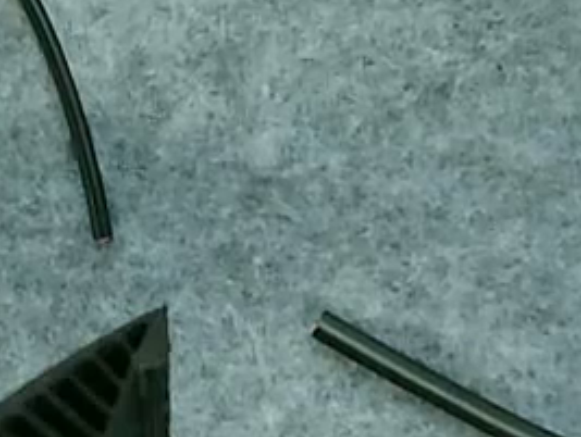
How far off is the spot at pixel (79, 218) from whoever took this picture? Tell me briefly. From where the picture was taken, the spot at pixel (79, 218) is about 17.2 cm away.
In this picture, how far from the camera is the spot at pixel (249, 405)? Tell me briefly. From the viewpoint of this photo, the spot at pixel (249, 405) is 16.5 cm away.
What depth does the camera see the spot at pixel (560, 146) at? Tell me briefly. The z-distance from the camera to the spot at pixel (560, 146) is 16.4 cm.
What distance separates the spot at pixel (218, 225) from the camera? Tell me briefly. From the viewpoint of this photo, the spot at pixel (218, 225) is 16.9 cm away.
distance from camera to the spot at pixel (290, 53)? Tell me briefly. The spot at pixel (290, 53) appears at a camera distance of 17.0 cm.
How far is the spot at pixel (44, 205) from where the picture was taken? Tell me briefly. Seen from the camera, the spot at pixel (44, 205) lies at a depth of 17.3 cm.
